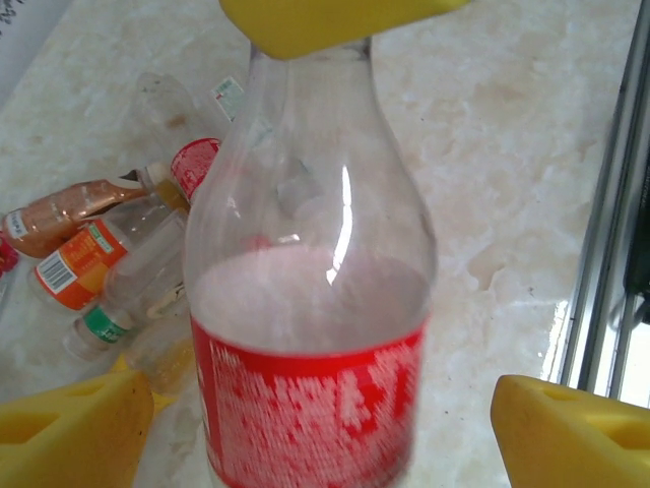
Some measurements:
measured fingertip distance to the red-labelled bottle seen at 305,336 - 0.026 m
